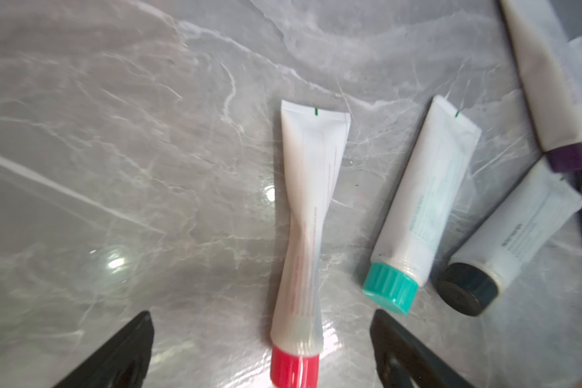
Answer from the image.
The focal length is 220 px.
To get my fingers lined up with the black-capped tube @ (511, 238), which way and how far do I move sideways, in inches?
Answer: 6.9 in right to line up with the black-capped tube @ (511, 238).
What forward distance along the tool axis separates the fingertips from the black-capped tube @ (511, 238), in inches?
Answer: Something like 2.6 in.
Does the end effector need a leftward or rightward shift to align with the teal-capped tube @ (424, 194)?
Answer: Should be right.
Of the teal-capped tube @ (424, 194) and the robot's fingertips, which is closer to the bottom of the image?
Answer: The robot's fingertips are closer to the bottom edge than the teal-capped tube @ (424, 194).
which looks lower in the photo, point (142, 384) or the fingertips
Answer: In the photo, point (142, 384) appears lower than the fingertips.
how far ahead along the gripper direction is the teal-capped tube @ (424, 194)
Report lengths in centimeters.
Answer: The teal-capped tube @ (424, 194): 8.1 cm.
